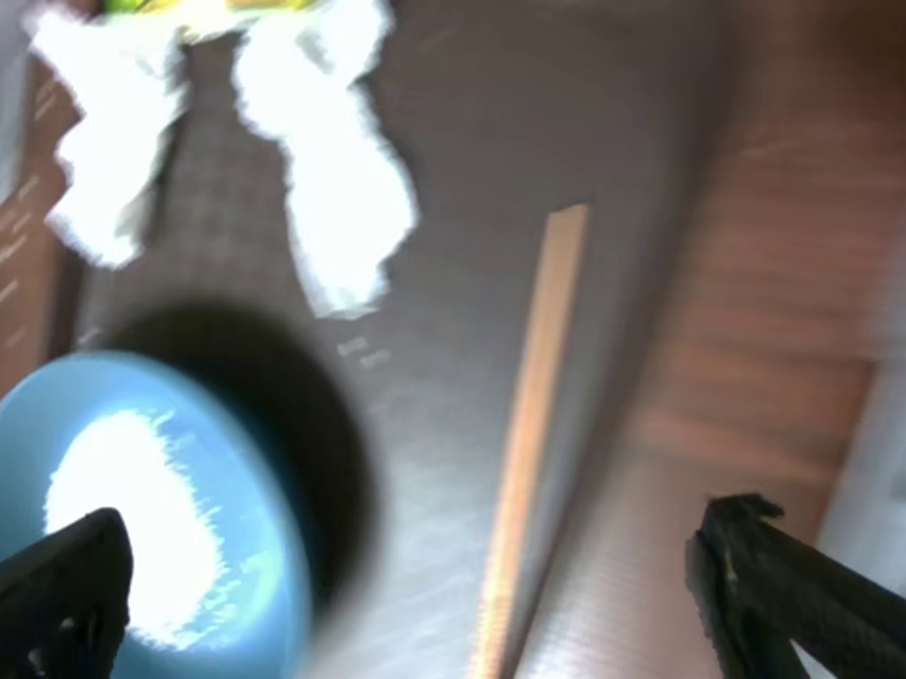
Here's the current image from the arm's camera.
**What is the distance that the fingertips are from the blue dish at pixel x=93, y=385?**
Approx. 26.6 cm.

